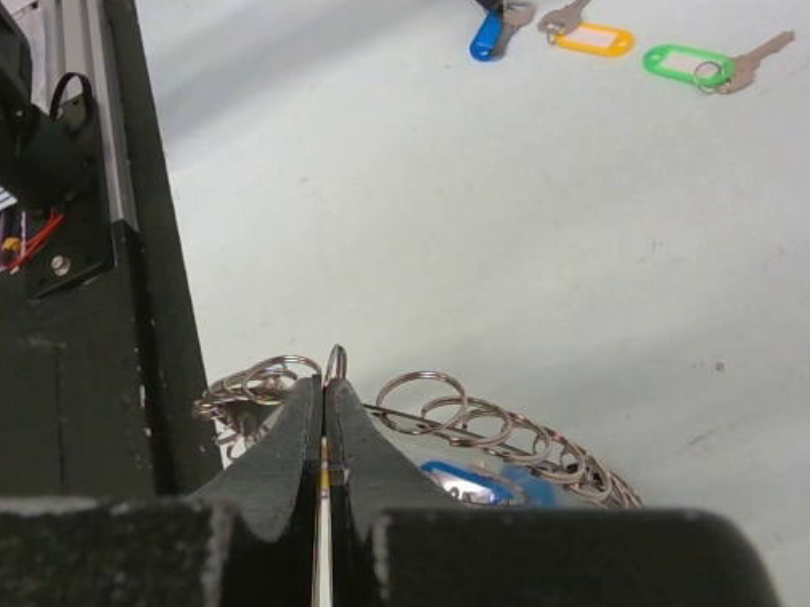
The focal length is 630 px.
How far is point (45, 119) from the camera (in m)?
0.447
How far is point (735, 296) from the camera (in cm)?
29.5
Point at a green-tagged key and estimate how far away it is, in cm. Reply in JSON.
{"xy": [693, 66], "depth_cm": 35.8}
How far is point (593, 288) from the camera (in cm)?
32.1
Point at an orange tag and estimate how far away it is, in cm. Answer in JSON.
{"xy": [597, 39], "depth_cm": 39.1}
